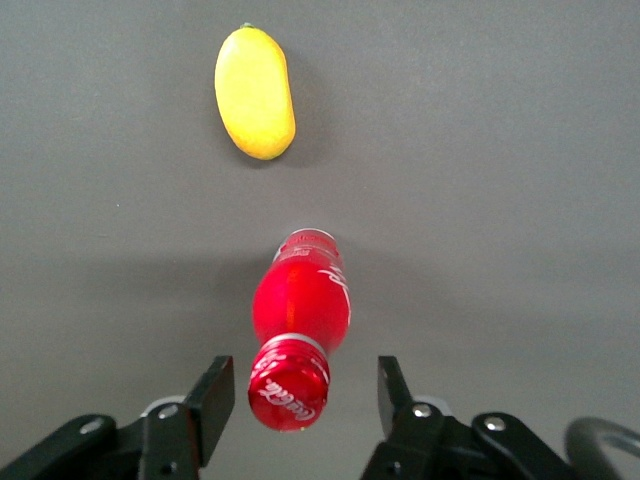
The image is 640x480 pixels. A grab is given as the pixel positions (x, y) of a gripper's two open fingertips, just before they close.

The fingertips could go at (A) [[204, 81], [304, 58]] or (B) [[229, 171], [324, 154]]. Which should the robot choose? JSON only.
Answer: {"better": "A", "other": "slips"}

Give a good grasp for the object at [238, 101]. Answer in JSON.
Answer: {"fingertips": [[209, 106], [308, 94]]}

